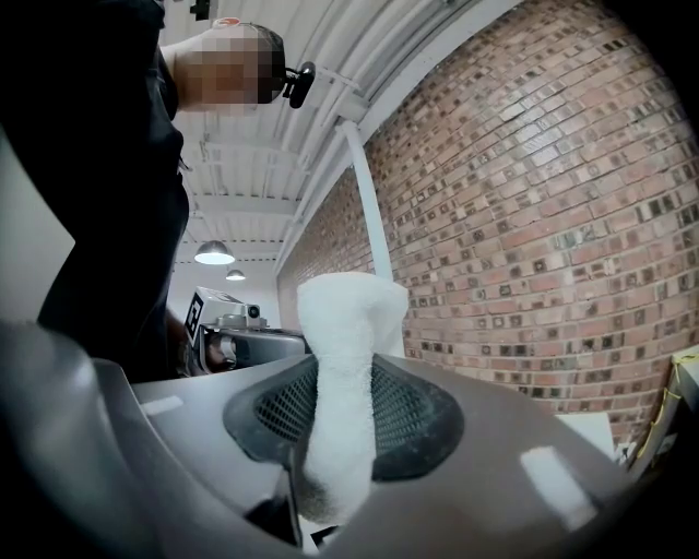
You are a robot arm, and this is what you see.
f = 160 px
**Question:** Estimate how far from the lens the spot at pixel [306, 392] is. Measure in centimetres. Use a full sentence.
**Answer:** Measured from the camera, the spot at pixel [306, 392] is 8 cm away.

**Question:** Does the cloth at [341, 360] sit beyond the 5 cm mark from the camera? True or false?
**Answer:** True.

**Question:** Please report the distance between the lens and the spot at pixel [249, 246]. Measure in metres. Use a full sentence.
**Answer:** Along the camera's viewing axis, the spot at pixel [249, 246] is 3.65 m out.

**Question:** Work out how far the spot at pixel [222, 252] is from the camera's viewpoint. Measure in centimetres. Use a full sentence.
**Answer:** The distance from the camera to the spot at pixel [222, 252] is 164 cm.

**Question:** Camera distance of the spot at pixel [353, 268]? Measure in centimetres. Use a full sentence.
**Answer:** The depth of the spot at pixel [353, 268] is 143 cm.

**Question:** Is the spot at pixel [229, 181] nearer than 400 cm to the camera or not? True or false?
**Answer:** True.

